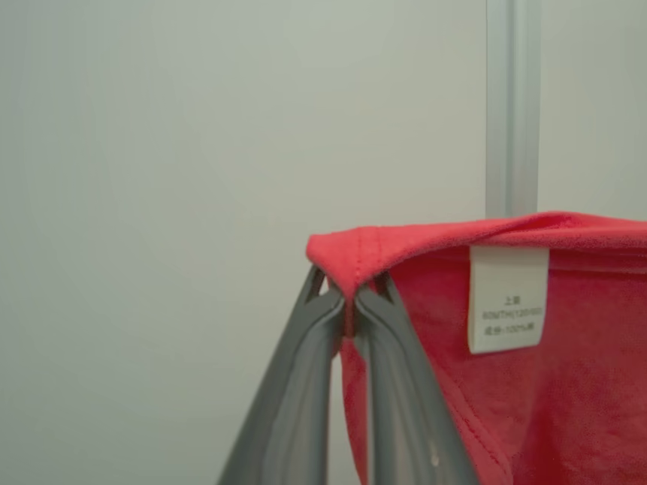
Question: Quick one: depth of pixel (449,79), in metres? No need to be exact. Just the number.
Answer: 0.42

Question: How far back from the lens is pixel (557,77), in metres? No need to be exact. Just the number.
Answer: 0.43

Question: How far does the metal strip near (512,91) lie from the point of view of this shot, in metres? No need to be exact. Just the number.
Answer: 0.43

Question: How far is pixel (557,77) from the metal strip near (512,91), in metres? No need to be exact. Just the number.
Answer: 0.06

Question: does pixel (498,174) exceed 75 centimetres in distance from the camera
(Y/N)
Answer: N.

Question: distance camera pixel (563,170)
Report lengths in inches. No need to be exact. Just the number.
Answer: 17

